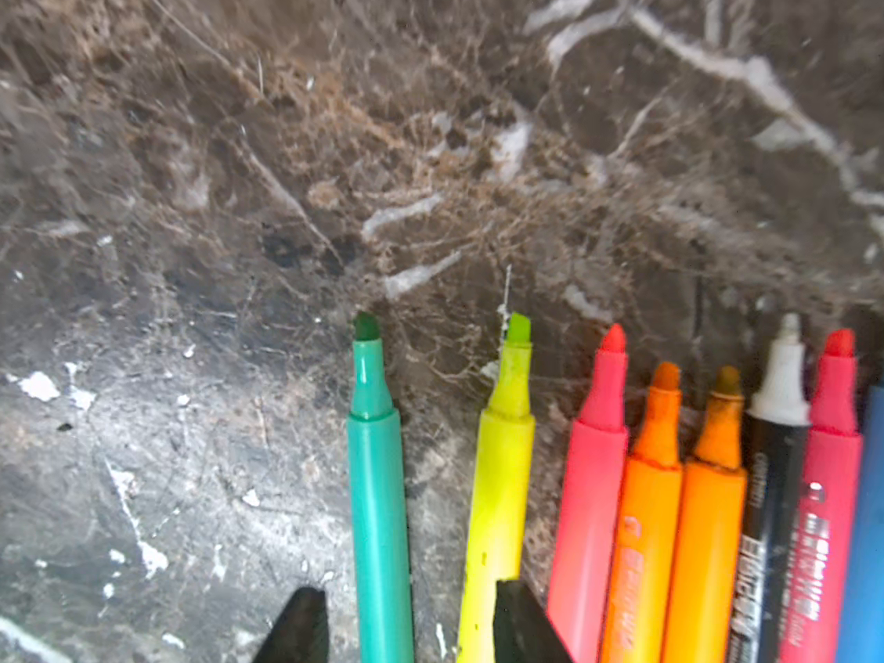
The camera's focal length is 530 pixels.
Q: In the approach direction, what's the distance between the fingertips and the yellow pen at 496,524?
A. 8.7 inches B. 2.9 inches C. 5.0 inches D. 1.7 inches
A: D. 1.7 inches
Q: Relative to the hand, does the yellow pen at 496,524 fall on the left or right?
A. left B. right
A: B. right
Q: how far is the hand from the green pen at 381,538 at the finger tips
A. 1.9 inches B. 3.9 inches
A: A. 1.9 inches
